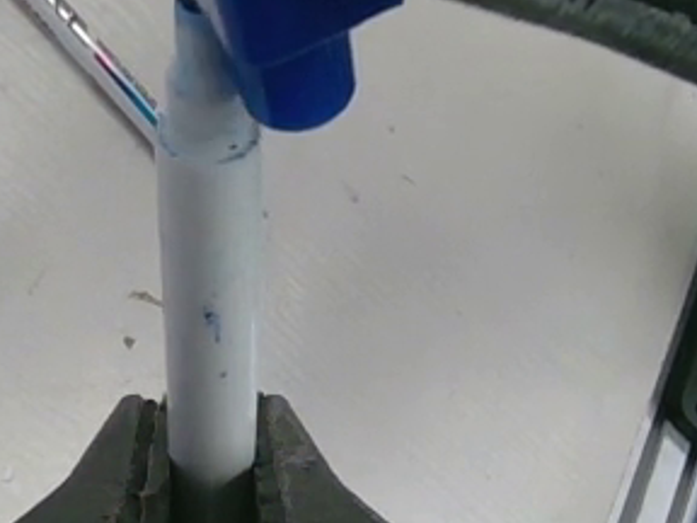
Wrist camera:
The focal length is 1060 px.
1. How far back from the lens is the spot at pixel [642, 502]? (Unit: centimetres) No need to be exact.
Close to 48 centimetres.
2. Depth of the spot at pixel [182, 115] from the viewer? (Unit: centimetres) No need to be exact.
Roughly 9 centimetres.
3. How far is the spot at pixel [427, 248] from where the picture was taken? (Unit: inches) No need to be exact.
Roughly 17 inches from the viewpoint.
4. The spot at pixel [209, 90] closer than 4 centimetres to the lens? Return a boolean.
false
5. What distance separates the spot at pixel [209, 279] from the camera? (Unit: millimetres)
It's roughly 100 millimetres from the lens.
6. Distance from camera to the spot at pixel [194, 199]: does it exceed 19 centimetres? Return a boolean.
false
